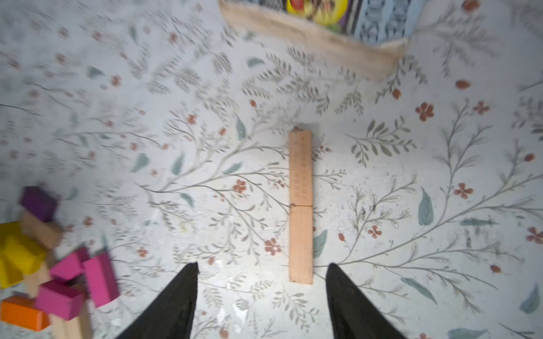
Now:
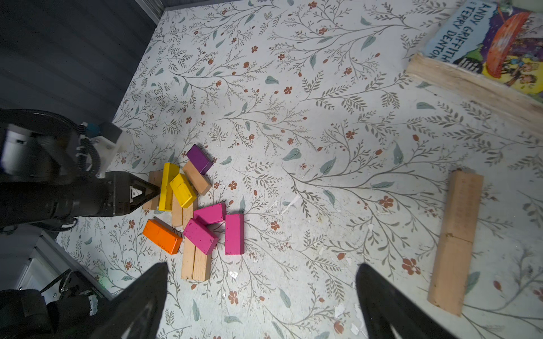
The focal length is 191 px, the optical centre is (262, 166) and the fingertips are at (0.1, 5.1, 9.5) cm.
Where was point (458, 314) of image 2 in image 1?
[311, 282]
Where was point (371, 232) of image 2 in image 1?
[233, 224]
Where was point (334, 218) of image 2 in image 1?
[196, 222]
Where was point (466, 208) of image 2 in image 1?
[302, 171]
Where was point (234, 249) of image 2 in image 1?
[102, 298]
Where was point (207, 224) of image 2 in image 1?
[67, 280]
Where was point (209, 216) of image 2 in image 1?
[66, 271]
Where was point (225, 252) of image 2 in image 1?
[96, 305]
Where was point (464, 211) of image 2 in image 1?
[300, 175]
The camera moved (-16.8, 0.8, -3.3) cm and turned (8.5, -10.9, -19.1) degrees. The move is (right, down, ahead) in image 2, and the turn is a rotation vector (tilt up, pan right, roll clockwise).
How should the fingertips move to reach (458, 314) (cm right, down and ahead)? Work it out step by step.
Match in image 1: (311, 282)
Lens distortion: small
Without the rotation = (311, 282) rotated by (-8.5, 10.9, 19.1) degrees = (305, 351)
Parallax in x = 305 - 458 = -153 px
Pixels from centre = 305 - 262 = 43 px
Depth = (focal length · move right - pixels from centre · move ahead) / parallax = (191 · (-16.8) - 43 · (-3.3)) / (-153) = (-3208.8 - (-141.9)) / (-153) = -3066.9 / (-153) = 20.0 cm
Right of the camera ≈ 20.6 cm
Down from the camera ≈ 14.5 cm
Offset = (right, down, depth) - fingertips = (20.6, 14.5, 20.0) - (0.1, 5.1, 9.5) = (20.5, 9.4, 10.5) cm
If I closed now, would that point be between the fingertips? no
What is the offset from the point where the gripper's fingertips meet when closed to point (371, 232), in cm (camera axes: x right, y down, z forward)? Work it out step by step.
Match in image 1: (233, 224)
Lens distortion: small
Without the rotation = (233, 224) rotated by (-8.5, 10.9, 19.1) degrees = (246, 247)
Parallax in x = 246 - 371 = -125 px
Pixels from centre = 246 - 262 = -16 px
Depth = (focal length · move right - pixels from centre · move ahead) / parallax = (191 · (-16.8) - (-16) · (-3.3)) / (-125) = (-3208.8 - 52.8) / (-125) = -3261.6 / (-125) = 26.1 cm
Right of the camera ≈ 15.0 cm
Down from the camera ≈ 8.5 cm
Offset = (right, down, depth) - fingertips = (15.0, 8.5, 26.1) - (0.1, 5.1, 9.5) = (14.9, 3.4, 16.6) cm
If I closed now, would that point be between the fingertips? no
